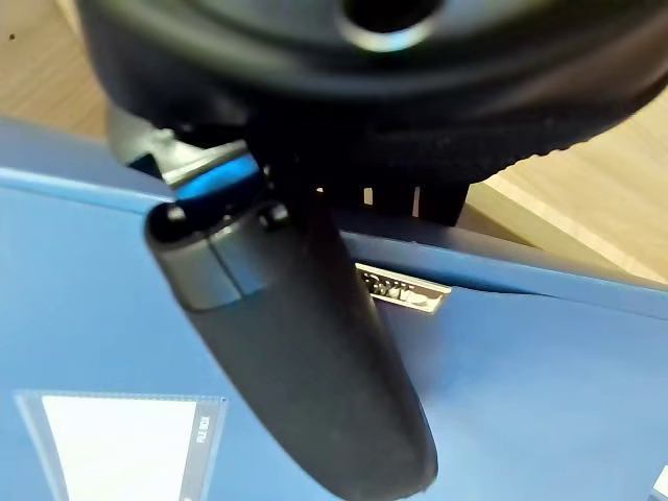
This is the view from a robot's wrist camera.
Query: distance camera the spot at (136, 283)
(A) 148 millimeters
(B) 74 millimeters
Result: B
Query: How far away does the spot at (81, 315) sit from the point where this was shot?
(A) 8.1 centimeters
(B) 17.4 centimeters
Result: A
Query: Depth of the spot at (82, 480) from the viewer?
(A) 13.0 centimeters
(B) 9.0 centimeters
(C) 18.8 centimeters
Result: A
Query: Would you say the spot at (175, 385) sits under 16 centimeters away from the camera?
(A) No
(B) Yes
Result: B
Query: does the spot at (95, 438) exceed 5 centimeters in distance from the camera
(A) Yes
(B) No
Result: A
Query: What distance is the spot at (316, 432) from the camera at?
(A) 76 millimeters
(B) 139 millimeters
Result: A
